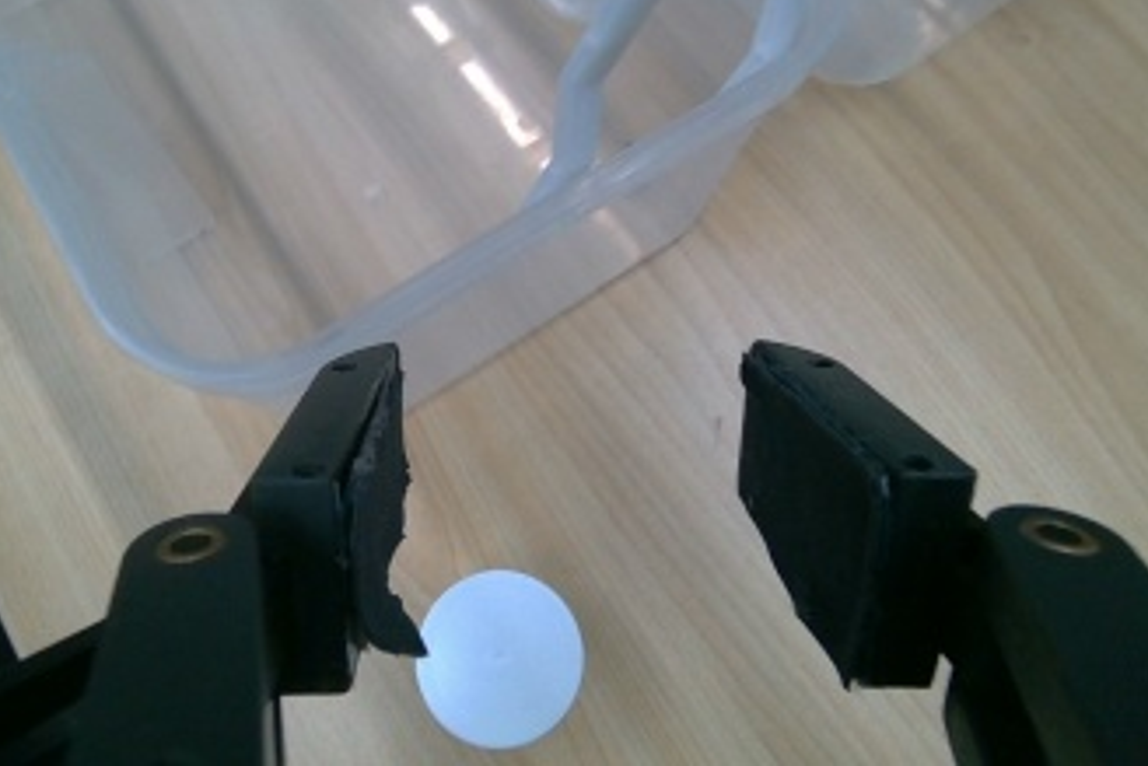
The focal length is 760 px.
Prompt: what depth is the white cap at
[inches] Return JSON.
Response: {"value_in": 6.9}

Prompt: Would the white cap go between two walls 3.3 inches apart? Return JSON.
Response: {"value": true}

